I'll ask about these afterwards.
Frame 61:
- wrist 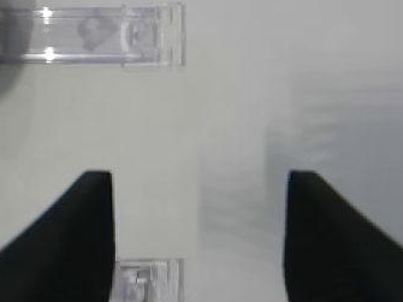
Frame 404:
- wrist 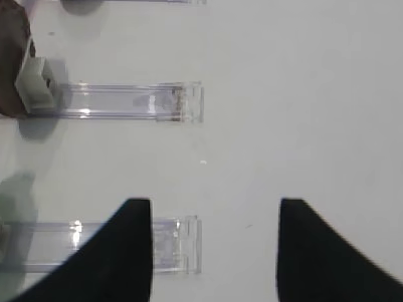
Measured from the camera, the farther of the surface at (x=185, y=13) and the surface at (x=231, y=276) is the surface at (x=185, y=13).
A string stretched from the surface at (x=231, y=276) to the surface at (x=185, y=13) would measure 265mm.
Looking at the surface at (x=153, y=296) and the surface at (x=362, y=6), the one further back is the surface at (x=362, y=6).
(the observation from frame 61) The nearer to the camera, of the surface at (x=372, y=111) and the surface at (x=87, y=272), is the surface at (x=87, y=272).
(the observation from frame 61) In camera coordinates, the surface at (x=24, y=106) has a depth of 343mm.
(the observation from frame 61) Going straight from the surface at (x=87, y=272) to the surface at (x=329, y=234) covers 40mm.
